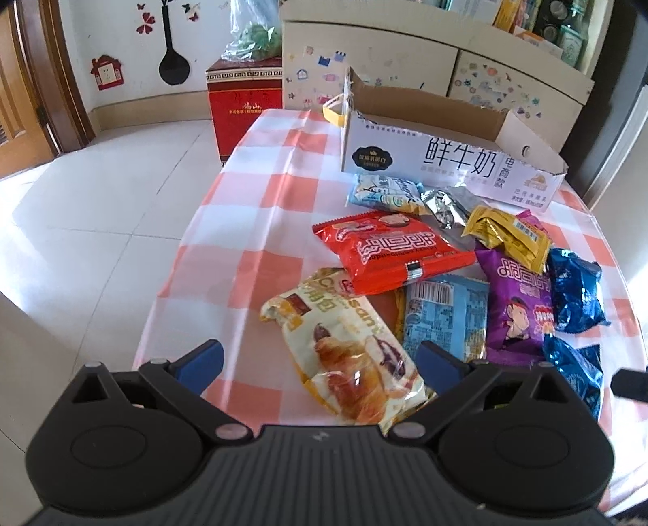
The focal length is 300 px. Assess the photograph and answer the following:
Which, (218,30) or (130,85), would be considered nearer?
(218,30)

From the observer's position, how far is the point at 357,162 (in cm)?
30.8

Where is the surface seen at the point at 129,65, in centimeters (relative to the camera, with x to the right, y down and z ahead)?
(-69.5, -75.3, 73.9)

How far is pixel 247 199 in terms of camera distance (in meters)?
0.293

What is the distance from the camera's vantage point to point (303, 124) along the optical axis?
0.400 m

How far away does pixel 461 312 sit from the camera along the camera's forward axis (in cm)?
19.8

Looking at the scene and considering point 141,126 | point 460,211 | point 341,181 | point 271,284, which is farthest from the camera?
point 141,126

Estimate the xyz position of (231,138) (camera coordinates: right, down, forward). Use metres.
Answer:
(-0.224, -0.337, 0.687)

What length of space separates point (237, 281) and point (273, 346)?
0.062 meters

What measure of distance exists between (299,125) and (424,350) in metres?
0.377

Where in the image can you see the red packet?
(388, 247)

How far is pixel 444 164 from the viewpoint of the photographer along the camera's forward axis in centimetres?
29.1

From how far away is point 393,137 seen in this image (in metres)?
0.277

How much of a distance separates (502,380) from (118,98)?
53.58 inches

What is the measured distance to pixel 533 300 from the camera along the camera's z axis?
20.4cm

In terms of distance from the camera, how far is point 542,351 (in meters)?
0.185

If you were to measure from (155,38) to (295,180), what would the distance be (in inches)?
36.93

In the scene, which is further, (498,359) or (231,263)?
(231,263)
